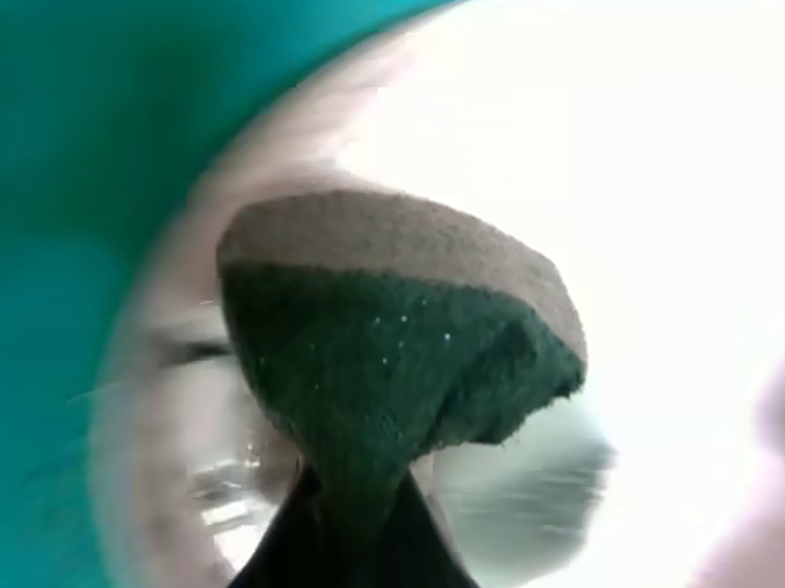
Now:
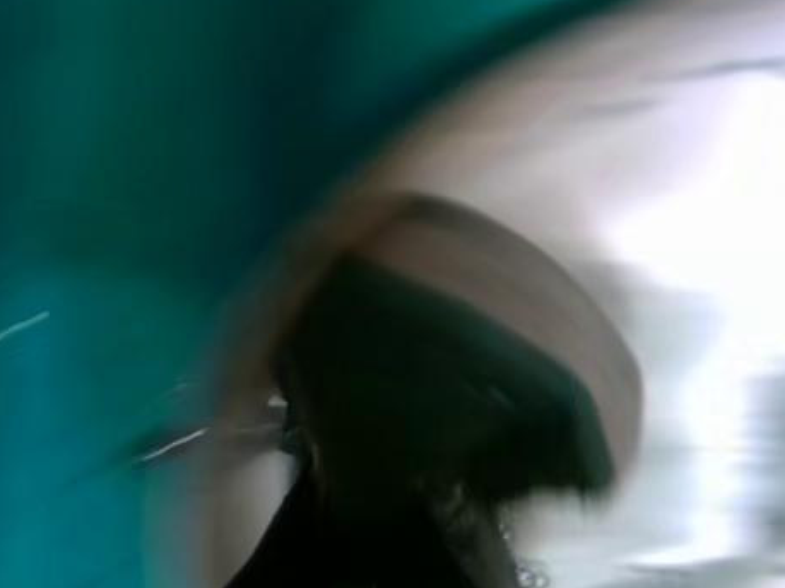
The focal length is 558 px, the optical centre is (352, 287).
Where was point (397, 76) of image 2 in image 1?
[264, 92]
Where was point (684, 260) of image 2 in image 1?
[504, 209]
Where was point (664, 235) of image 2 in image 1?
[484, 191]
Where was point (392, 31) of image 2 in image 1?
[255, 60]
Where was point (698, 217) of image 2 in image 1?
[506, 176]
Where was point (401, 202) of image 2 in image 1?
[282, 189]
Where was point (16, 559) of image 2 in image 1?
out of view
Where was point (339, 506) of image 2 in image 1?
on the gripper
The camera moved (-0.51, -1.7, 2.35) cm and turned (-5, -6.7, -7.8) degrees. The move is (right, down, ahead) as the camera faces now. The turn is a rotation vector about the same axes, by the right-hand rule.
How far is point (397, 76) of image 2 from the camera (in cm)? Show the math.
Same point in image 1: (264, 92)
Lens distortion: small
Without the rotation = (264, 92) rotated by (5, 6.7, 7.8) degrees = (359, 32)
Parallax in y = 32 - 76 = -44 px
Pixels from centre = 32 - 287 = -255 px
Depth = (focal length · move down - pixels from centre · move ahead) / parallax = (558 · (-1.7) - (-255) · 2.35) / (-44) = (-948.6 - (-599.25)) / (-44) = -349.35 / (-44) = 7.9 cm
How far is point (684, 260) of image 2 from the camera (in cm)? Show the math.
Same point in image 1: (504, 209)
Lens distortion: small
Without the rotation = (504, 209) rotated by (5, 6.7, 7.8) degrees = (593, 182)
Parallax in x = 593 - 684 = -91 px
Pixels from centre = 593 - 352 = 241 px
Depth = (focal length · move right - pixels from centre · move ahead) / parallax = (558 · (-0.51) - 241 · 2.35) / (-91) = (-284.58 - 566.35) / (-91) = -850.93 / (-91) = 9.4 cm
